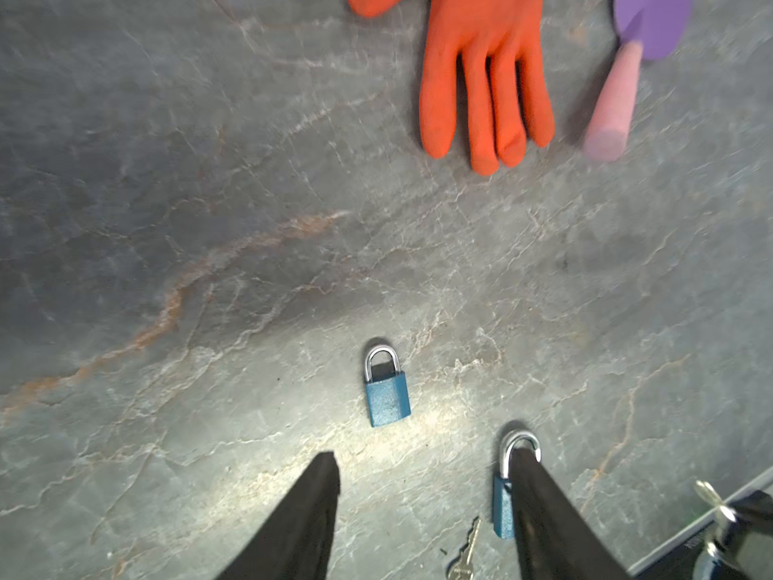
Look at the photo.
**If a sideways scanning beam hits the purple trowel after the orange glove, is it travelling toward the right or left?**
Right.

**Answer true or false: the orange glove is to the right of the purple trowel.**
False.

